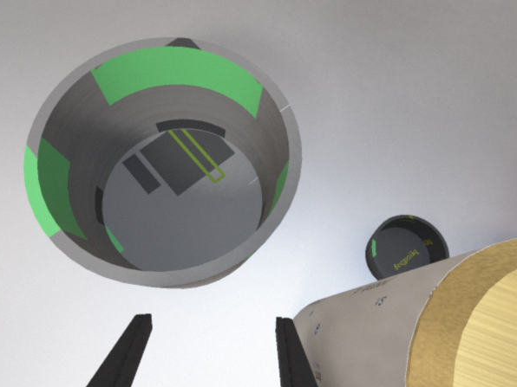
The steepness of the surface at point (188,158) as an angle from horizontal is 0°.
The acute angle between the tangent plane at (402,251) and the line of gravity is 90°.
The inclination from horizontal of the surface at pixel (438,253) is 82°.
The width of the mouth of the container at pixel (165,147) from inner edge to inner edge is 9 cm.
